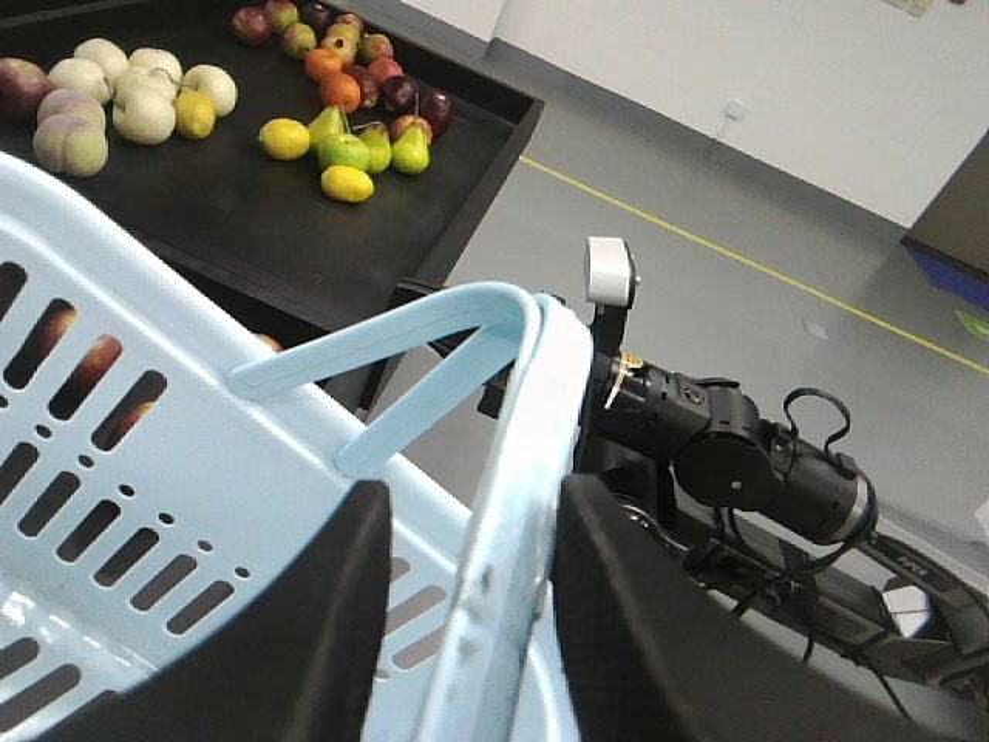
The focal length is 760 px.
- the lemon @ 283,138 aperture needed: 78 mm
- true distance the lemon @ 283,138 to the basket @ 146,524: 1008 mm
